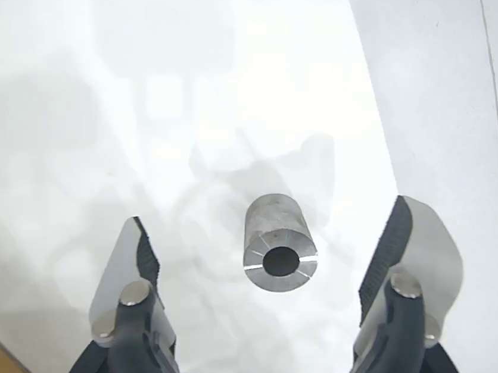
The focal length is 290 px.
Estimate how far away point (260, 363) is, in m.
0.244
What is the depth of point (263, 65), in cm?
15.2
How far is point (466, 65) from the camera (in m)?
0.750
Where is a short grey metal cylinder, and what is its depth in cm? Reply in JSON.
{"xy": [278, 247], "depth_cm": 14.2}
